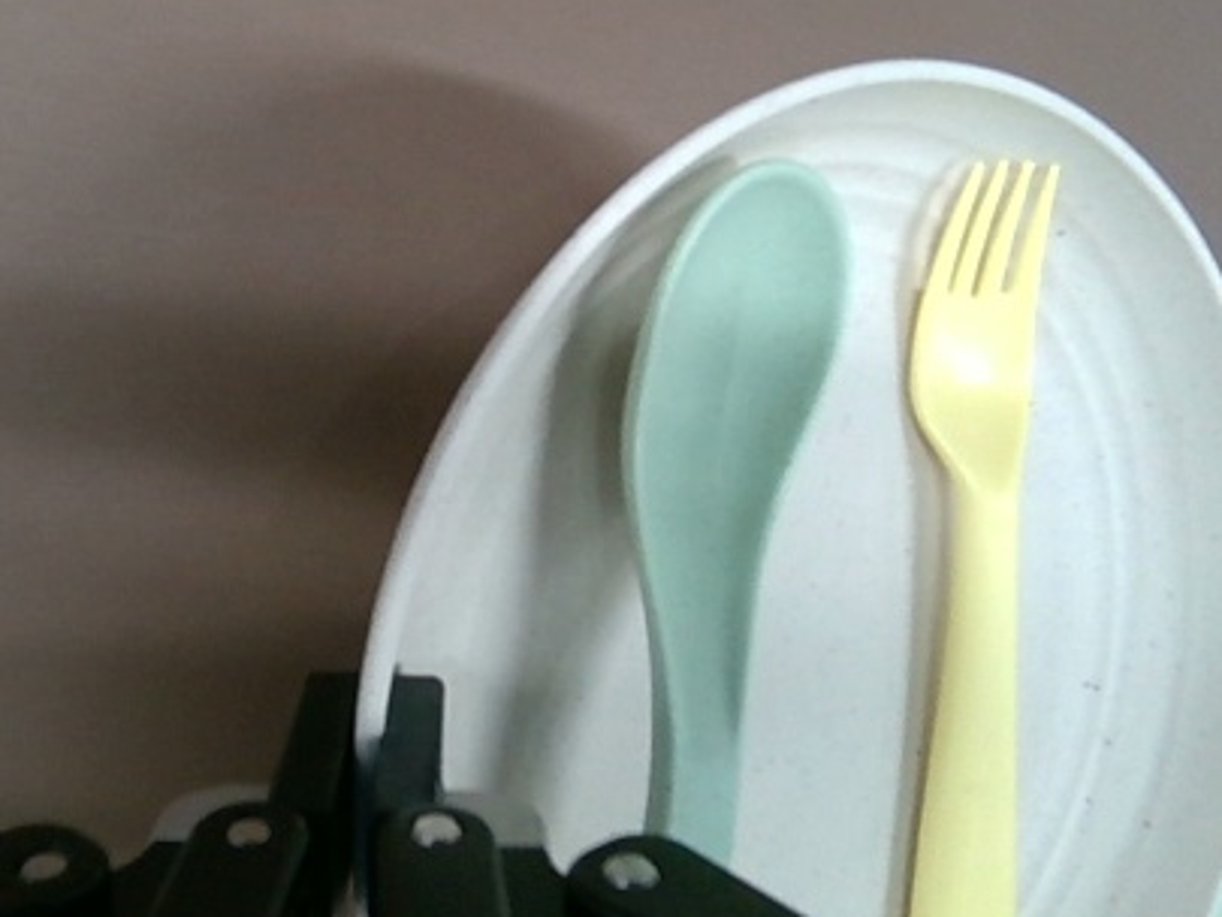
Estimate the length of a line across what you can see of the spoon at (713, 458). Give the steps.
Actual size ≈ 8.9 cm
Opposite edges: (652, 754), (775, 160)
Size in pixels = sqrt((775 - 652)^2 + (754 - 160)^2) = 607 px
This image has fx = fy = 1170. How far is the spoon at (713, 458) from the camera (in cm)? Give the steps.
Depth = focal length * actual size / size in pixels = 1170 * 8.9 / 607 = 17.2 cm
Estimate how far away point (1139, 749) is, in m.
0.222
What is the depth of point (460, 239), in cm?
25.1
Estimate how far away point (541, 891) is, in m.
0.116
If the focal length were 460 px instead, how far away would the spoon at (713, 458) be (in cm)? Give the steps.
Depth = focal length * actual size / size in pixels = 460 * 8.9 / 607 = 6.7 cm
